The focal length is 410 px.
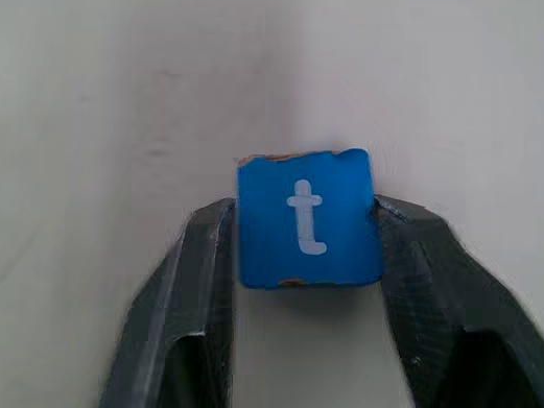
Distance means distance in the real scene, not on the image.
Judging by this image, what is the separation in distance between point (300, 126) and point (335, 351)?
0.056 meters

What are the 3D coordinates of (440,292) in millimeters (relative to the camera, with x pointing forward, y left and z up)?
(65, -26, -14)

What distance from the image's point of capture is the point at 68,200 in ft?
0.368

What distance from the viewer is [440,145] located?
0.106m

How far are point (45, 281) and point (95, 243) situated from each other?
0.055ft

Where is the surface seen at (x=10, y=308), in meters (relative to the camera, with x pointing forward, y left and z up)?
(0.108, 0.070, -0.028)

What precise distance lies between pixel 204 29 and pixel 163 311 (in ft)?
0.287

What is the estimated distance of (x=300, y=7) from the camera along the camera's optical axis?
11.8 cm

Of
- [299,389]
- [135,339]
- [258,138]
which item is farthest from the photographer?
[258,138]

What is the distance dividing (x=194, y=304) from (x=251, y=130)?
5.9 cm

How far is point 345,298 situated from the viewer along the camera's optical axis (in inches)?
3.80

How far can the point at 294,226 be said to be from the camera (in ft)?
0.328

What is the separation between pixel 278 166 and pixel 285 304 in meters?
0.034

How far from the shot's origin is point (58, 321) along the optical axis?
0.106 meters

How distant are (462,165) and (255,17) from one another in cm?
7.1

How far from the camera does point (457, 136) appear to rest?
0.350 ft

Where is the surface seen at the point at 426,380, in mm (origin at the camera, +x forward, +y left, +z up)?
(69, -26, -29)

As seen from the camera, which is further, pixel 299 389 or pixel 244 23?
pixel 244 23

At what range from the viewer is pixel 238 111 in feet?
0.371

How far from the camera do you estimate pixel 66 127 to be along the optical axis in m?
0.116

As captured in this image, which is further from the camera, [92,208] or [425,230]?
[92,208]

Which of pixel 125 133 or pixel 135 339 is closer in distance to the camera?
pixel 135 339

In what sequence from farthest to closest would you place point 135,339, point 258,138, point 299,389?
point 258,138, point 299,389, point 135,339
